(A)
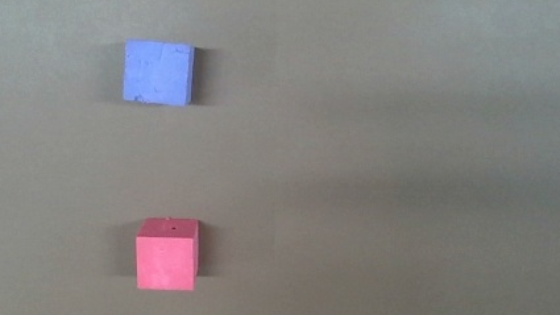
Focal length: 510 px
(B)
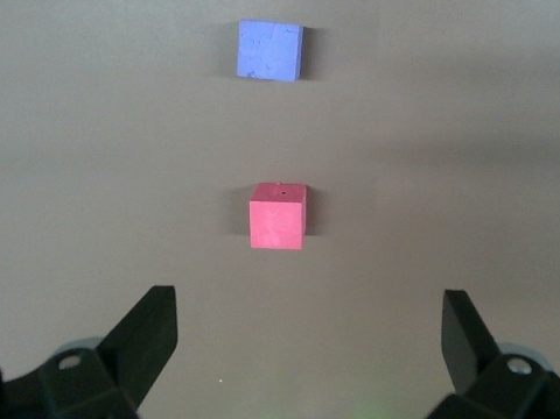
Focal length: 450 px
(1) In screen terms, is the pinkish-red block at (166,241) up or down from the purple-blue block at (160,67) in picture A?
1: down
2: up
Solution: 1
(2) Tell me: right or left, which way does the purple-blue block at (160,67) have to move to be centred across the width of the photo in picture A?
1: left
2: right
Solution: 2
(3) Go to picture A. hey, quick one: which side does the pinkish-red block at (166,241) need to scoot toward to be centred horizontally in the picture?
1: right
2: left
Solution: 1
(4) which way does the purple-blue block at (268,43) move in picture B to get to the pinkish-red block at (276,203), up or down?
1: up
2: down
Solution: 2
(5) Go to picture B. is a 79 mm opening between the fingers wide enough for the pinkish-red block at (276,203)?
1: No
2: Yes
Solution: 2
